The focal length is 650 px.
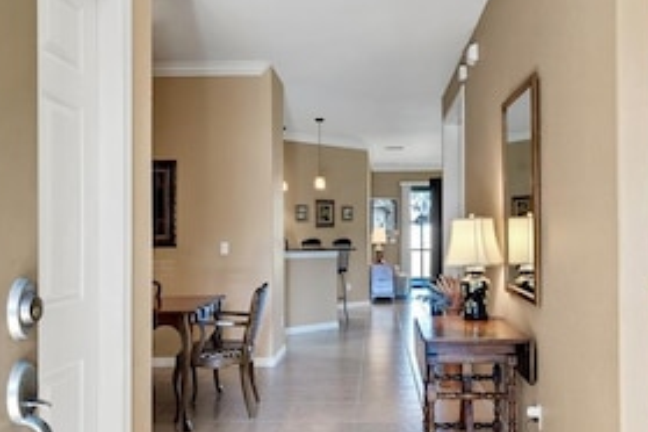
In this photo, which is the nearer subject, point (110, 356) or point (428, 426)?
point (110, 356)

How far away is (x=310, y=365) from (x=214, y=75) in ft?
9.62

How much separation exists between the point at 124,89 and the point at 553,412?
7.31 feet

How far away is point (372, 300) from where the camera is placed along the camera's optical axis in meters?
12.5

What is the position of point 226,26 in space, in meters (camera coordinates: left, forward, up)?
(0.73, 5.03, 1.42)

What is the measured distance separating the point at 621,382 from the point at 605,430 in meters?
0.24

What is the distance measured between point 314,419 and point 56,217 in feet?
9.58

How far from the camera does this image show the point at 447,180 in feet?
23.8

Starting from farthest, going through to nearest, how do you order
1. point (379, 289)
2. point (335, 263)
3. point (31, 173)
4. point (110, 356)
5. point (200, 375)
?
point (379, 289) → point (335, 263) → point (200, 375) → point (110, 356) → point (31, 173)

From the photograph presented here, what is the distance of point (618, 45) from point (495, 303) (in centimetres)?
264

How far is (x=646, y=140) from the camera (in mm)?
2070

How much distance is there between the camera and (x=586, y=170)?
7.91 feet

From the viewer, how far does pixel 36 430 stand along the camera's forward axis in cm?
94

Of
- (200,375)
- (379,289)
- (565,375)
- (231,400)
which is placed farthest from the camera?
(379,289)

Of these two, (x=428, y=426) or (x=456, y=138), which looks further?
(x=456, y=138)

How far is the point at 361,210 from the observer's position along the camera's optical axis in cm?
1120

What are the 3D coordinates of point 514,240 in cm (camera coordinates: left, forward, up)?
(-109, 367, -15)

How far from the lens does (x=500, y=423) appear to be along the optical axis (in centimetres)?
354

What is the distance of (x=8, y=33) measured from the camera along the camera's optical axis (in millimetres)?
953

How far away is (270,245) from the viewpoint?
20.4 feet

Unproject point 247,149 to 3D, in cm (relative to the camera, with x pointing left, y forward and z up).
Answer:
(71, 618, 61)

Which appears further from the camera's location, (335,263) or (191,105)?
(335,263)

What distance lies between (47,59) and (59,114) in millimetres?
162
